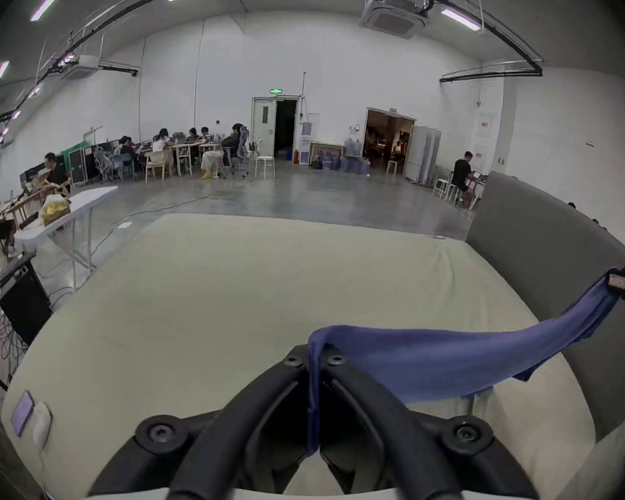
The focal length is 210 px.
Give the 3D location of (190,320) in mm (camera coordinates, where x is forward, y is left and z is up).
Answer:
(518, 341, -199)

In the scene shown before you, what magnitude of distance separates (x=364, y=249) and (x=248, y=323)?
628mm

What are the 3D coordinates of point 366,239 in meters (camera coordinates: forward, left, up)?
(1.064, -0.276, 0.054)

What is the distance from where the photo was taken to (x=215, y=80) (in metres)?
4.84

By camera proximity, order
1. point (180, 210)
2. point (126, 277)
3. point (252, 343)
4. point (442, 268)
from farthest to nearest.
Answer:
point (180, 210) > point (442, 268) > point (126, 277) > point (252, 343)

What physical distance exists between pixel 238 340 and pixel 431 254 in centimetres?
95.8

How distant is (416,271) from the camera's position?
84.2cm

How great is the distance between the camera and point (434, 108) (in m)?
5.35

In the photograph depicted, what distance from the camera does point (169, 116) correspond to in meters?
5.21

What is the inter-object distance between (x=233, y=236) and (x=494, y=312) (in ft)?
3.91

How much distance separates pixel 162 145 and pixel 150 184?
91.4 centimetres

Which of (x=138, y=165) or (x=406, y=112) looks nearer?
(x=138, y=165)

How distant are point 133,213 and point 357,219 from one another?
3.13 meters

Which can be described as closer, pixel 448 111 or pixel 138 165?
pixel 138 165

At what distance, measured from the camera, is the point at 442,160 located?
245.72 inches

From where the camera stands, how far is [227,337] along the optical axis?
49.4 centimetres

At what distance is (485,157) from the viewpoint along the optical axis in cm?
524.6

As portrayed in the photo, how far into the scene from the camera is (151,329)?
0.46m

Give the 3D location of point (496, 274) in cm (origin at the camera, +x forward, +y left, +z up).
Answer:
(87.0, -99.0, -13.1)

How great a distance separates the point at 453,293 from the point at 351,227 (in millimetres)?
639

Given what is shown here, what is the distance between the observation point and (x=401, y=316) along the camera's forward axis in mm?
615

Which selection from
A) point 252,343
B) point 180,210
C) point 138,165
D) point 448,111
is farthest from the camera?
point 448,111

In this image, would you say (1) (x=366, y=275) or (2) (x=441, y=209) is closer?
(1) (x=366, y=275)
